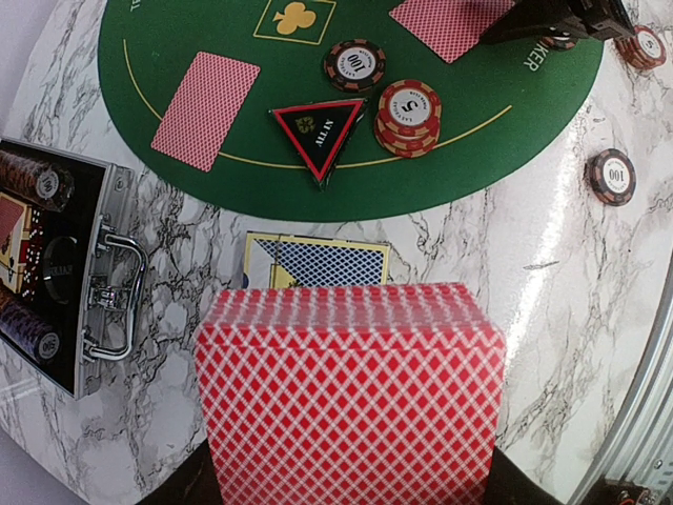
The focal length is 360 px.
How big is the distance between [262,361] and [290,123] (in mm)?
193

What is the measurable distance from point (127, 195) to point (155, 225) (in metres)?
0.04

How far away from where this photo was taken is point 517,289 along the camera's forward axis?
0.721 feet

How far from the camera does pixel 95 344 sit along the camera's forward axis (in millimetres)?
234

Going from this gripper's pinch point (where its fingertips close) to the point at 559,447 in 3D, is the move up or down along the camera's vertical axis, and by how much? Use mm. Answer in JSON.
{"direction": "down", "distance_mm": 96}

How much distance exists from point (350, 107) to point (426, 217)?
0.09 metres

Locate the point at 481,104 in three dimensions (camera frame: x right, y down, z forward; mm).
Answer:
(95, -106, 216)

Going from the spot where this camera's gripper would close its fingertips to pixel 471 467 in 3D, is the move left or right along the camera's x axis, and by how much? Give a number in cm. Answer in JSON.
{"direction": "right", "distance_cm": 2.6}

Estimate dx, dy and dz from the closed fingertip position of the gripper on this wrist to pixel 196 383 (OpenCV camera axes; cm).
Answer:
(-11.6, 4.4, 15.9)

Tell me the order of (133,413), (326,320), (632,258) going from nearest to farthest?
(326,320), (632,258), (133,413)

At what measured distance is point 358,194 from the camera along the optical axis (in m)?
0.23

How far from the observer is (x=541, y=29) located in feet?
0.51

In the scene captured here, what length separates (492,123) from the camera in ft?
0.71

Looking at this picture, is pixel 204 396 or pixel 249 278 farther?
pixel 249 278

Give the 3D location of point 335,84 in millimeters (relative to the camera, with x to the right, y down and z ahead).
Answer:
(-5, -119, 222)

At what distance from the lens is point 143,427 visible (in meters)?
0.26

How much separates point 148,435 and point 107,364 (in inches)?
2.90

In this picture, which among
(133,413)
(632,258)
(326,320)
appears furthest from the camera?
(133,413)

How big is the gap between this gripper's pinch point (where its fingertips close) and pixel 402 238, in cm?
15.6

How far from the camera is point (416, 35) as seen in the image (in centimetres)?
21.8

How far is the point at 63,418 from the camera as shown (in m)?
0.28

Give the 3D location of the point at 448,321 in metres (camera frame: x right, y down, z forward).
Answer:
(0.020, 0.012, 0.064)

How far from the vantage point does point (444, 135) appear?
0.721 feet

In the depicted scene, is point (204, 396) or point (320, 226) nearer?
point (204, 396)

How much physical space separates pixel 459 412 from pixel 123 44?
37.8cm

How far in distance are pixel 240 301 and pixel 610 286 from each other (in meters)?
0.26

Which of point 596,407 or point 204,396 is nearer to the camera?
point 204,396
